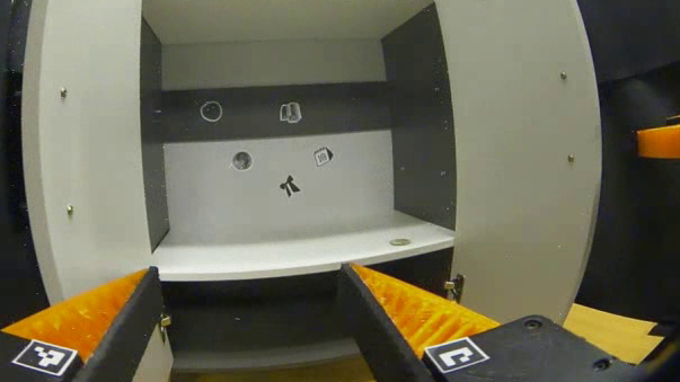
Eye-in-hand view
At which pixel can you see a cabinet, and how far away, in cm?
<280, 96>, 67 cm

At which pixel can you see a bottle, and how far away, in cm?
Bottle not found.

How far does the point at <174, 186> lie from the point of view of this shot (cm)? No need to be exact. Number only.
63

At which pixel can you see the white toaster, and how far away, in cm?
White toaster not found.

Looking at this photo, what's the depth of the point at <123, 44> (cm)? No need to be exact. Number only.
31

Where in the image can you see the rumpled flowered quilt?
Not visible.

